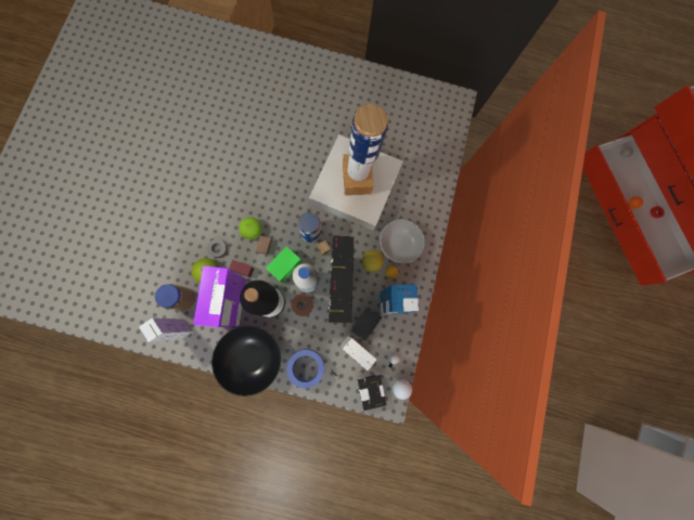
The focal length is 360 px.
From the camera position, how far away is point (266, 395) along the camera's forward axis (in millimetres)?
1829

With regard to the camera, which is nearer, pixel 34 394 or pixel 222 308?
pixel 222 308

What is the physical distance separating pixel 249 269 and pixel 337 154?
461 mm

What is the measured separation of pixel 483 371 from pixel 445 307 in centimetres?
51.5

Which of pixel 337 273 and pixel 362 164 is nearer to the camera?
pixel 337 273

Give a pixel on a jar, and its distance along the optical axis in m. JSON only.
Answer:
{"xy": [175, 297], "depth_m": 0.993}

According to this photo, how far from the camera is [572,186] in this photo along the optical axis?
841 millimetres

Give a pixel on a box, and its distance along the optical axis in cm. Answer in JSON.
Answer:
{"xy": [342, 280], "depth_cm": 86.0}

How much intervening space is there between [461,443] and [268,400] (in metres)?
1.09

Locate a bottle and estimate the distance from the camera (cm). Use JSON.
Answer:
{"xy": [306, 277], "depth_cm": 94.9}

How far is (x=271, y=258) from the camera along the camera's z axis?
115.6 centimetres

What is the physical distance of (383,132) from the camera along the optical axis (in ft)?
2.74

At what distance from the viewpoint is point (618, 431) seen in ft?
6.22

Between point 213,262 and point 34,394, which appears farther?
point 34,394

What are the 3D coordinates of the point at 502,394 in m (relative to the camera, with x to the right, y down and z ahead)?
(0.384, 0.334, 0.892)

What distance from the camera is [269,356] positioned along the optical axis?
1.09 m

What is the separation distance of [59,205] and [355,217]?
942 millimetres

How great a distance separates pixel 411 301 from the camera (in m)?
0.95

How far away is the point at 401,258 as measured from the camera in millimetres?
1166

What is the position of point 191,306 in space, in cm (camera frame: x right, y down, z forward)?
(-47.6, 14.1, 110.5)
